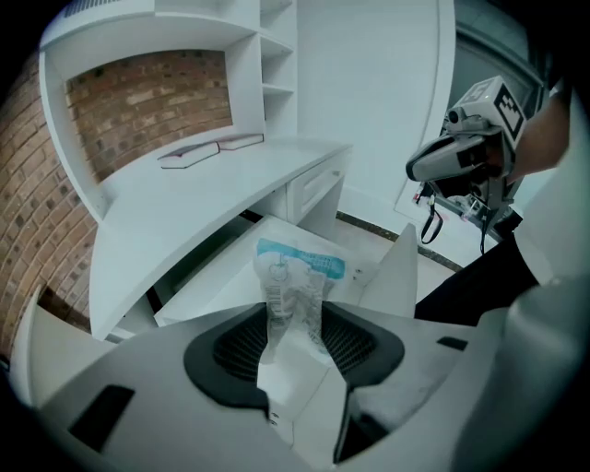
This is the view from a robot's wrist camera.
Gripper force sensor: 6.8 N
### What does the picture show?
A gripper holds a clear plastic packet with a blue band in front of a white desk, with a person at the right holding another device.

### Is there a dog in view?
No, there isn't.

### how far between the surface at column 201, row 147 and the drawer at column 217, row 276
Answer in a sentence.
That's roughly 42.6 cm.

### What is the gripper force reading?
6.8 N

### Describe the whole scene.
A wide fisheye view shows a white desk with shelves and a brick-patterned wall behind it. Gripper jaws in the foreground hold a clear and blue plastic packet near an open drawer. At the right, someone's arm is by a handheld device with a black-and-white marker on it.

